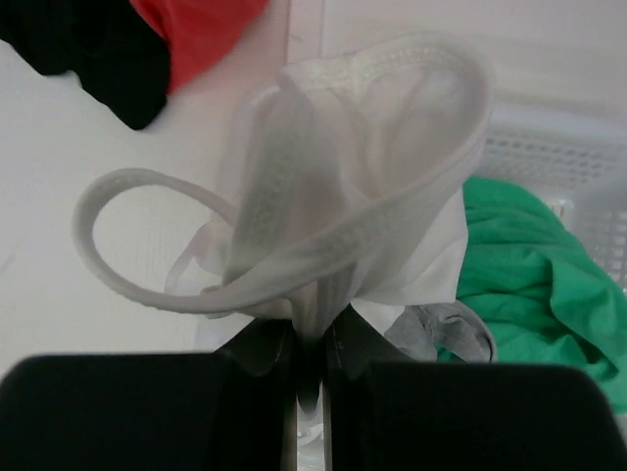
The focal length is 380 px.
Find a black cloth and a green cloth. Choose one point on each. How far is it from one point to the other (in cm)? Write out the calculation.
Black cloth: at (99, 39), depth ≈ 27.0 cm
Green cloth: at (552, 308), depth ≈ 25.7 cm
Gap in the image plane ≈ 36.7 cm
Depth gap = 27.0 - 25.7 = 1.3 cm
Total distance = √(gap in the image plane² + depth gap²) = √(36.7² + 1.3²) = 36.7 cm
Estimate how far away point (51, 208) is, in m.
0.364
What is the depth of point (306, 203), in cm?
11.7
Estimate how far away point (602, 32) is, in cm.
37.4
